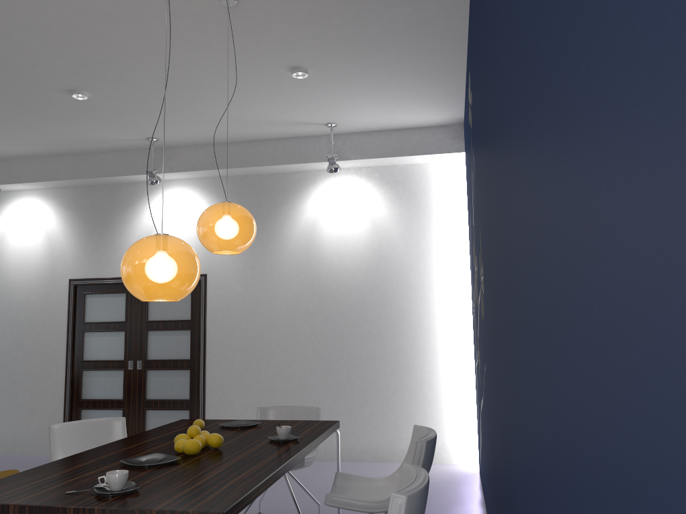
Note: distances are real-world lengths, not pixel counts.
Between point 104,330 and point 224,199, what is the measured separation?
2107 mm

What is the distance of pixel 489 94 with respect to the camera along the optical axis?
99.2 inches

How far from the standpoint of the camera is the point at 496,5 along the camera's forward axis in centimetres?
205

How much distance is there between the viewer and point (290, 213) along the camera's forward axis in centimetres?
675

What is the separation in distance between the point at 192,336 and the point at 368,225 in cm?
238

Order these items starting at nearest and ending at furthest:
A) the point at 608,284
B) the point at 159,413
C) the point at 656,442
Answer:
the point at 656,442, the point at 608,284, the point at 159,413

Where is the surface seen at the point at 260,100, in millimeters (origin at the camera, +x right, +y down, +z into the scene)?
(-757, -1442, 5478)

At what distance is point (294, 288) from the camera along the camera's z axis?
6.64 meters

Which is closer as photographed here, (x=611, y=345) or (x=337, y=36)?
(x=611, y=345)

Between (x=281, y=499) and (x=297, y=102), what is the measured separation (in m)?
3.51

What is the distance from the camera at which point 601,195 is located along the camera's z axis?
2.44 ft

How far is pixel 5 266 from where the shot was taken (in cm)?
735

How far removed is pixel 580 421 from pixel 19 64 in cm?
506

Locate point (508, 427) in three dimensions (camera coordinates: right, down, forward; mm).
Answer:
(629, 649, 2262)

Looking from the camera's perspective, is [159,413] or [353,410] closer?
[353,410]

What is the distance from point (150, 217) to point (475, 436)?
4423mm

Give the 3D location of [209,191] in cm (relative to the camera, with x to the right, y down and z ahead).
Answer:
(-157, -77, 696)

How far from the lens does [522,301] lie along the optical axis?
5.37ft

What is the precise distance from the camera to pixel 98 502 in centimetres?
210

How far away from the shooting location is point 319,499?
193 inches

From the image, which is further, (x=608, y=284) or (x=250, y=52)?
(x=250, y=52)

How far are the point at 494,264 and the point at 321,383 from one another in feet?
13.6

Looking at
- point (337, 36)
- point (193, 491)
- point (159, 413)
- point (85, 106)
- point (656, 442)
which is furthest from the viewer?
point (159, 413)
